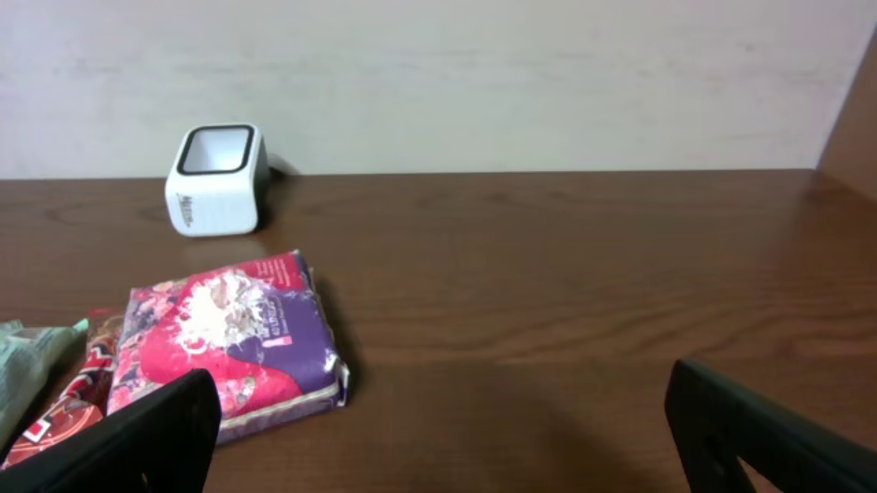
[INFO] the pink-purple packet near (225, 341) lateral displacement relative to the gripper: Left: 12.0cm.
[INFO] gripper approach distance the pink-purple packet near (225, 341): 13.4cm.
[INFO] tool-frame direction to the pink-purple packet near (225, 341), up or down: Down.
